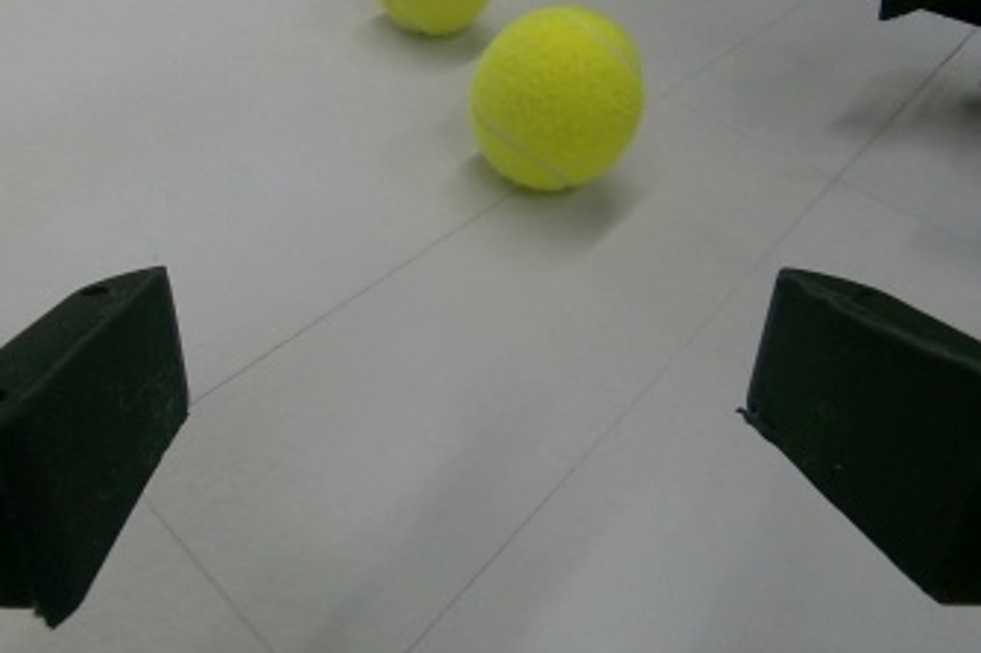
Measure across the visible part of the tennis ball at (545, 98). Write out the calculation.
Physical size ~ 6.3 cm
Opposite edges: (470, 98), (642, 98)
Size in the image = 642 - 470 = 172 px
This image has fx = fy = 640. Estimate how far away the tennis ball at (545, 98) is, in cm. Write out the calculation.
Distance = focal length * physical size / size in the image = 640 * 6.3 / 172 = 23.4 cm
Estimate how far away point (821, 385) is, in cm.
8.2
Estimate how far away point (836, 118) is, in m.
0.33
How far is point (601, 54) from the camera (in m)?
0.22
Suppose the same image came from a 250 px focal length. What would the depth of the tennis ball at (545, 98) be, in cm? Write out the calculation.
Distance = focal length * physical size / size in the image = 250 * 6.3 / 172 = 9.2 cm
